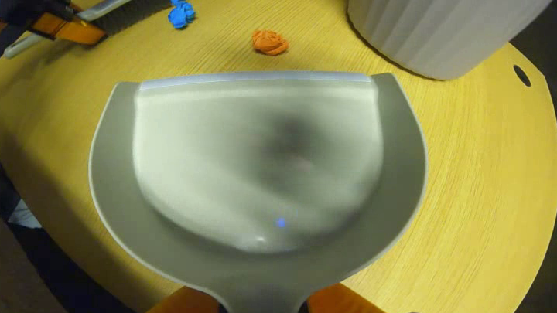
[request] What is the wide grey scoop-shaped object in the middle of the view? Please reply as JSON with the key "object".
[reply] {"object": "dustpan"}
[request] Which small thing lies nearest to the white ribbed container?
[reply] The orange crumpled wad
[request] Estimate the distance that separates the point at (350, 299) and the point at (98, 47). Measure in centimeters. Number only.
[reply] 41.5
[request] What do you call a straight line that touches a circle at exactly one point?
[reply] A tangent
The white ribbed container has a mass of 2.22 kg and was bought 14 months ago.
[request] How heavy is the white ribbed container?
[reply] The white ribbed container has a mass of 2.22 kg.
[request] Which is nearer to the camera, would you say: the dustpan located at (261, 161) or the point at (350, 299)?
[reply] point at (350, 299)
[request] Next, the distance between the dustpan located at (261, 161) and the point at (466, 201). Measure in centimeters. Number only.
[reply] 22.0
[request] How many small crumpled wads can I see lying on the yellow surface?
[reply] There are two small crumpled wads.
